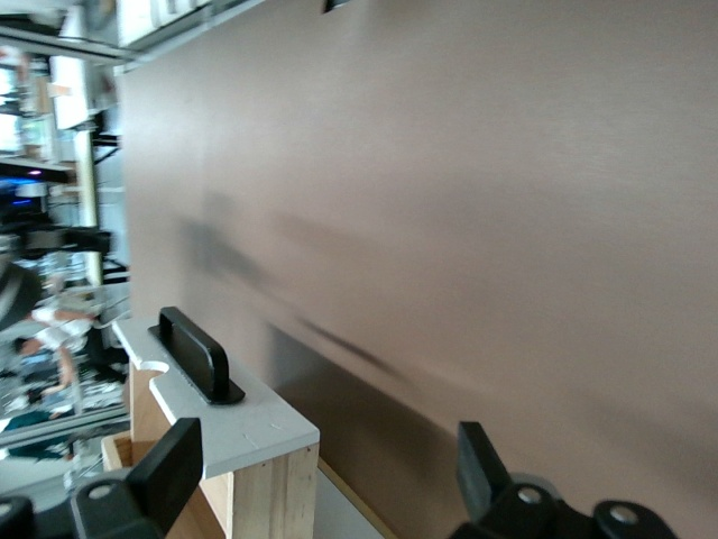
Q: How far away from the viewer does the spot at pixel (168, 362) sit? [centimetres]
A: ~37.2 centimetres.
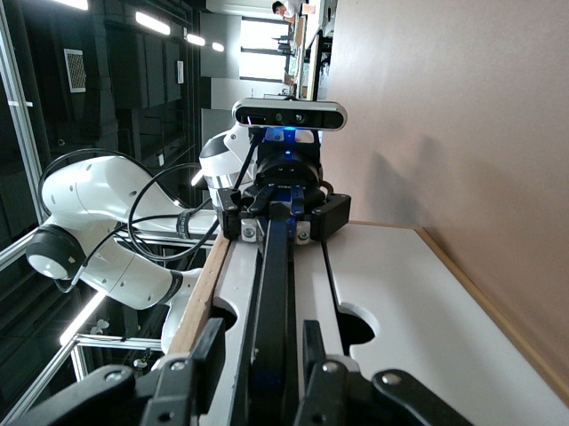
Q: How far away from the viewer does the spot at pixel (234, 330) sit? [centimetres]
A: ~18.8 centimetres.
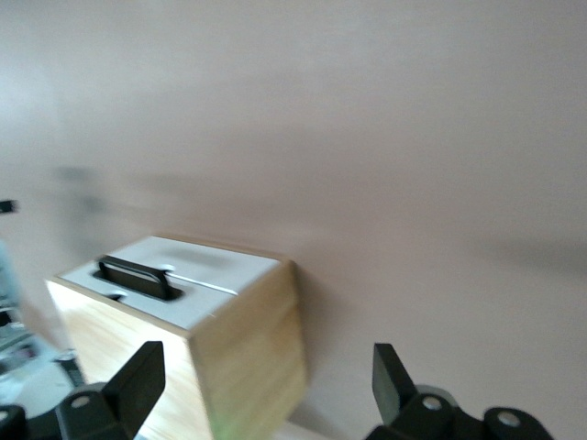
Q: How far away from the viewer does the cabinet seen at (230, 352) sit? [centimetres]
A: ~44.6 centimetres.
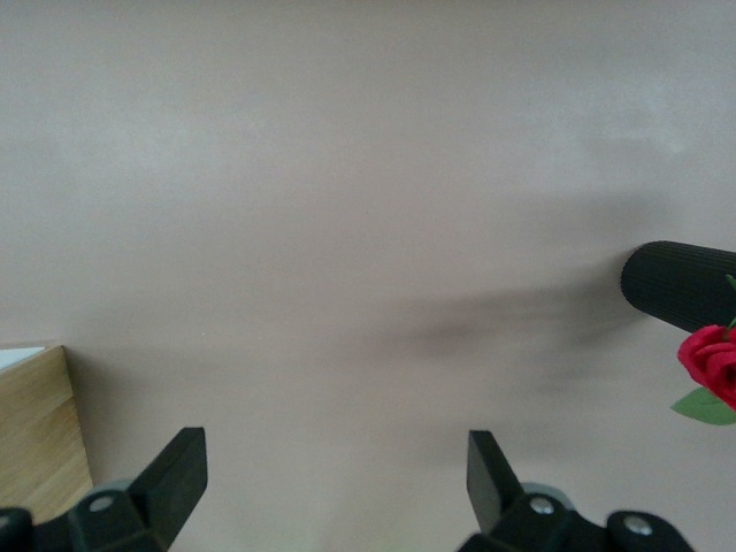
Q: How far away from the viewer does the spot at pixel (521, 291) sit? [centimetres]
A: ~57.7 centimetres.
